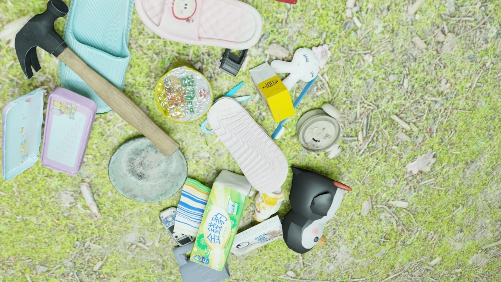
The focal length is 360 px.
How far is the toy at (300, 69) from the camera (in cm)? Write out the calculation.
Opposite edges: (274, 71), (328, 46)
True size ≈ 12.0 cm
Apparent size = √((328 − 274)² + (71 − 46)²) = 60 px
Depth = focal length × true size / apparent size = 360 × 12.0 / 60 = 72.0 cm
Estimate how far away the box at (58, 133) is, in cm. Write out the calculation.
Opposite edges: (2, 123), (93, 123)
True size ≈ 15.8 cm
Apparent size = 93 − 2 = 91 px
Depth = focal length × true size / apparent size = 360 × 15.8 / 91 = 62.5 cm
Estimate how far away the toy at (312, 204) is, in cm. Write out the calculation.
Opposite edges: (322, 175), (289, 248)
True size ≈ 18.4 cm
Apparent size = √((322 − 289)² + (248 − 175)²) = 80 px
Depth = focal length × true size / apparent size = 360 × 18.4 / 80 = 82.8 cm
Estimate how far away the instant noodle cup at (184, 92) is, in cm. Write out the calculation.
Opposite edges: (184, 61), (184, 122)
True size ≈ 11.1 cm
Apparent size = 122 − 61 = 61 px
Depth = focal length × true size / apparent size = 360 × 11.1 / 61 = 65.5 cm
